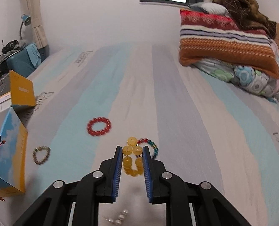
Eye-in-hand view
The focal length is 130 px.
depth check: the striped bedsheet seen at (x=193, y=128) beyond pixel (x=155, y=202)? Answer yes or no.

yes

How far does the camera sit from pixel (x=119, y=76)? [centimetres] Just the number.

61.4

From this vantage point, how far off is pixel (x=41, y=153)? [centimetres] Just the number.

26.1

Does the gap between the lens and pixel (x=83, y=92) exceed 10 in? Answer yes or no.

yes

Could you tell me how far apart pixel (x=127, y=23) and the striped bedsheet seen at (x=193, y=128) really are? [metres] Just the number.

1.018

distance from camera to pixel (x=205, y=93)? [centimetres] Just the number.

50.7

